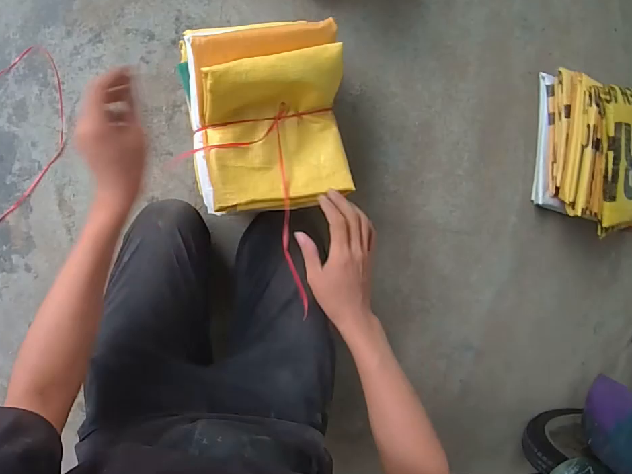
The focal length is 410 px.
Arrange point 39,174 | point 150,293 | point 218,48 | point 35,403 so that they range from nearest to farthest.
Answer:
point 35,403 < point 218,48 < point 150,293 < point 39,174

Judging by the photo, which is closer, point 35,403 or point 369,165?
point 35,403

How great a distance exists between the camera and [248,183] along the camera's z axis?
0.563 meters

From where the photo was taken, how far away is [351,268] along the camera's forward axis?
522 mm

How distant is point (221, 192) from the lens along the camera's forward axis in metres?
0.548

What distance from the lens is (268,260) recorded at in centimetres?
65.7

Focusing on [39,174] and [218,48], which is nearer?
[218,48]

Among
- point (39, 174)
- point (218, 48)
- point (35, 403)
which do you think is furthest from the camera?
point (39, 174)

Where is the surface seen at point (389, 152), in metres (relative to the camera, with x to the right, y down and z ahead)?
(0.151, -0.163, 0.800)

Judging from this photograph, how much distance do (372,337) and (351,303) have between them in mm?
53

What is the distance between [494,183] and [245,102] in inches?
24.37

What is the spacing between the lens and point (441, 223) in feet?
2.826

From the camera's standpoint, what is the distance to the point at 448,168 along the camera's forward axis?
2.740 feet

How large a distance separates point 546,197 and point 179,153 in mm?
813

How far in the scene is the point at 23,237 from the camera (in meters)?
0.674

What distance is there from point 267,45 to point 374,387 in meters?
0.457

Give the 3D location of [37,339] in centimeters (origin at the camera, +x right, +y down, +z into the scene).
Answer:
(-27.7, 11.4, 34.4)

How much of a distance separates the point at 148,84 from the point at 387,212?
526 mm

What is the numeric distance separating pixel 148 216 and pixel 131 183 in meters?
0.230

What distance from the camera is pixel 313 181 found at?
58.5 centimetres

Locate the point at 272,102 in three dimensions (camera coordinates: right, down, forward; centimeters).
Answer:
(-5.7, -18.7, 55.4)

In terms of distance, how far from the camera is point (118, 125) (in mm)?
374

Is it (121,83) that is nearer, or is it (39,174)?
(121,83)
